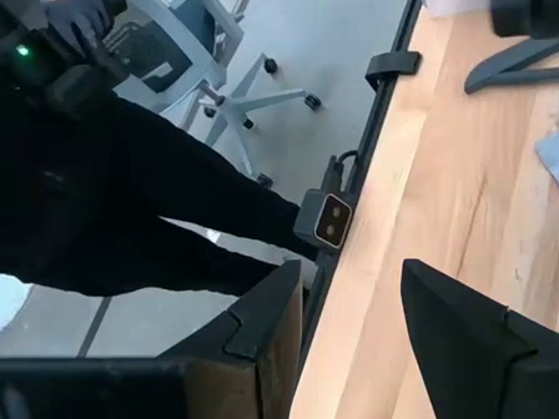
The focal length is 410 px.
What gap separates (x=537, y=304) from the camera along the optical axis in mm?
276

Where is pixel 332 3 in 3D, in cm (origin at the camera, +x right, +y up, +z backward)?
(25.9, 99.9, -191.7)

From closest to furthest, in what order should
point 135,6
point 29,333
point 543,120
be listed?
point 543,120, point 135,6, point 29,333

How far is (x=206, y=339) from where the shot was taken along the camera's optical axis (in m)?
0.06

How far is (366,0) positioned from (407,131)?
164.9 centimetres

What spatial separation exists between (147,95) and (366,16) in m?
1.00

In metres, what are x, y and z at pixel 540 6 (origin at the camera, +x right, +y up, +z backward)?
(0.102, 0.079, -0.147)

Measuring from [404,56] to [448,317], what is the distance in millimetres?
408

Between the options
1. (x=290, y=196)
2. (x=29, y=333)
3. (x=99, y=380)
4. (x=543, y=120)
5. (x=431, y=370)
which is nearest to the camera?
(x=99, y=380)

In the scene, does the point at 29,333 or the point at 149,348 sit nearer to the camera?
the point at 149,348

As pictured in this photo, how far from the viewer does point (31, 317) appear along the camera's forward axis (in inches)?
99.22

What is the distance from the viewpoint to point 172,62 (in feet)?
4.33

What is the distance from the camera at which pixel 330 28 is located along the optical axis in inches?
72.83

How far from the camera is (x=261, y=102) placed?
5.764 feet

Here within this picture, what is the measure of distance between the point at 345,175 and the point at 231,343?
0.37 meters

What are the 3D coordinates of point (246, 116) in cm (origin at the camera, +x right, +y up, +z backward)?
(-14.9, 43.2, -188.6)

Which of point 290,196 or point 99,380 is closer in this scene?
point 99,380

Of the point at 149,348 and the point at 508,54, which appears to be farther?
the point at 149,348

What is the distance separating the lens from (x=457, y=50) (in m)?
0.39

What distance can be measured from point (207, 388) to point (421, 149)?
37.8 cm

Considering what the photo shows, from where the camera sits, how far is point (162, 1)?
4.109 feet

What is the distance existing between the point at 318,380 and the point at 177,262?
668 mm

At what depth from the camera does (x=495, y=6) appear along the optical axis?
0.512 feet
